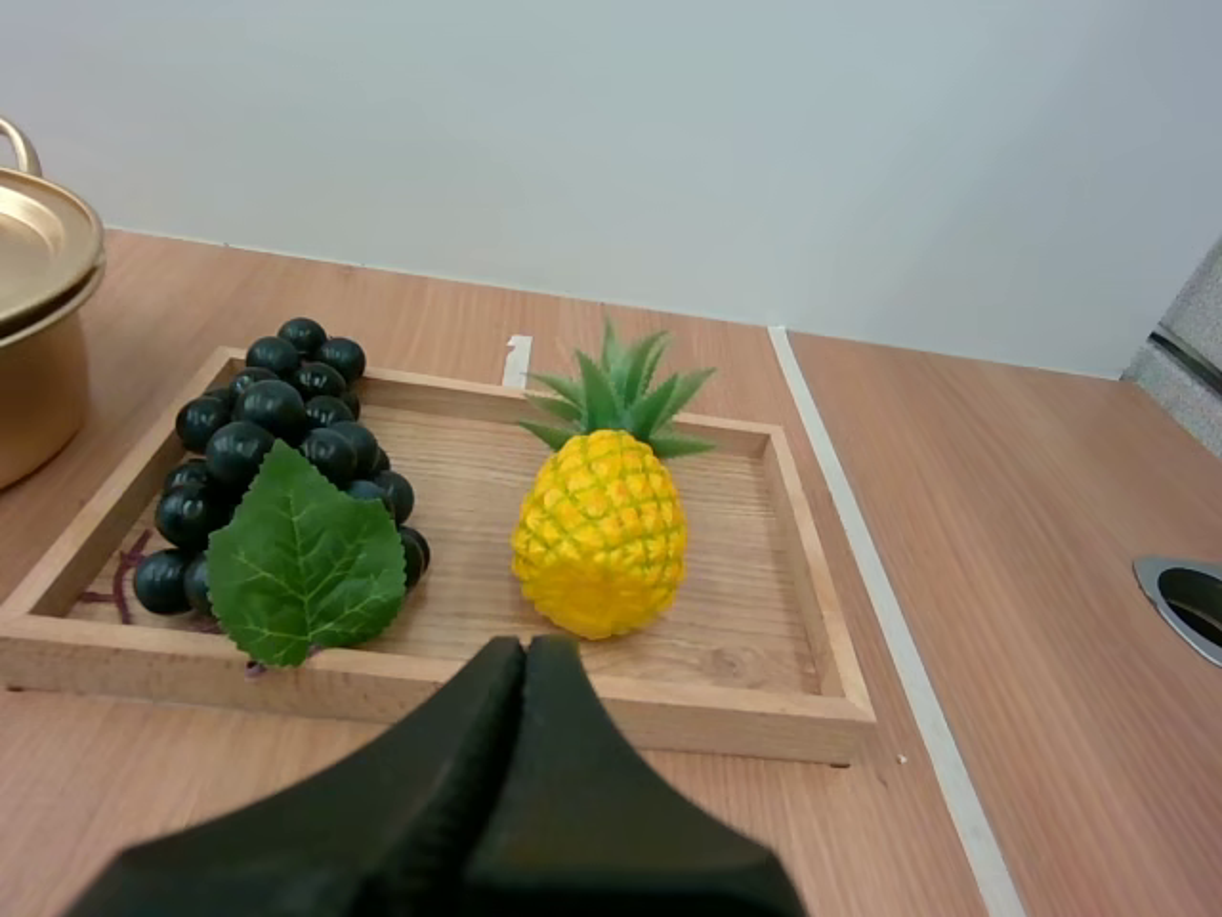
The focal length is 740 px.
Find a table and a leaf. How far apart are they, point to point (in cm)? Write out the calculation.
Table: pixel (1032, 497), depth ≈ 38.9 cm
Leaf: pixel (308, 558), depth ≈ 21.0 cm
Offset in the image plane ≈ 30.8 cm
Depth offset = 38.9 − 21.0 = 17.9 cm
Distance = √(offset in the image plane² + depth offset²) = √(30.8² + 17.9²) = 35.6 cm
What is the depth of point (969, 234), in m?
0.46
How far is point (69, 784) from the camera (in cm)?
19.8
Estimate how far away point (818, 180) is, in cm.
43.5
